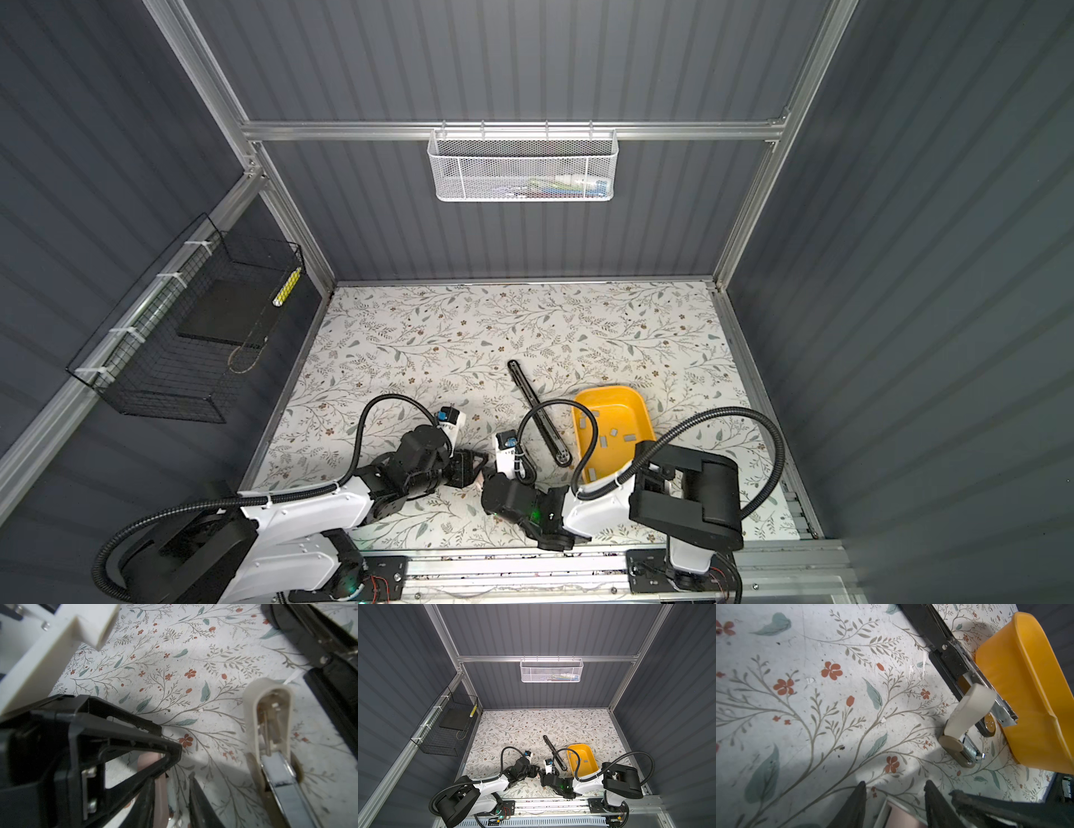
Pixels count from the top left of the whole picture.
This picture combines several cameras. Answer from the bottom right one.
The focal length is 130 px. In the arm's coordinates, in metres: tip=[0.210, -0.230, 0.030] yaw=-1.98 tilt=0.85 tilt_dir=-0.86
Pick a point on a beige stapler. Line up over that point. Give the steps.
Beige stapler: pixel (967, 712)
Spot straight below the gripper: (883, 783)
Error right in the picture ≈ 0.045 m
Error up in the picture ≈ 0.051 m
Picture right, in the arm's axes = (cos(yaw), sin(yaw)) = (cos(-1.98), sin(-1.98)) = (-0.398, -0.917)
Picture up, in the arm's axes = (-sin(yaw), cos(yaw)) = (0.917, -0.398)
Move = error right × picture right + error up × picture up = 0.045 × (-0.398, -0.917) + 0.051 × (0.917, -0.398) = (0.029, -0.062) m
Goal = tip + move = (0.210, -0.230) + (0.029, -0.062) = (0.239, -0.292) m
Distance to move = √(0.029² + (-0.062)²) = 0.068 m
Lined up already (within 0.02 m)? 0.068 ≥ 0.02, so no
